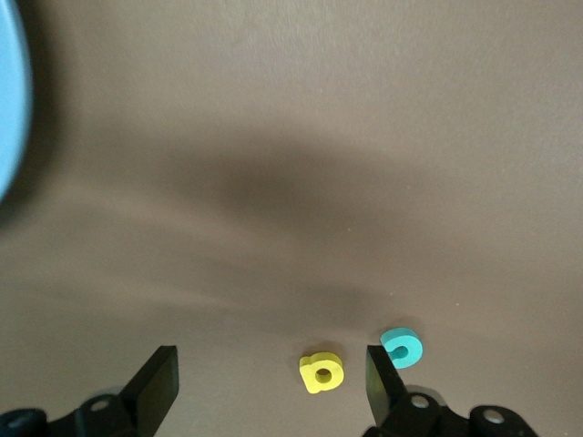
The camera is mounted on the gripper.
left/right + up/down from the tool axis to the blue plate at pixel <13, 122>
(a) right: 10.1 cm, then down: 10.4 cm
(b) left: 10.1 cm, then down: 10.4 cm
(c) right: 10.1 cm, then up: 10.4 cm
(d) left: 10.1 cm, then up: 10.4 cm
d
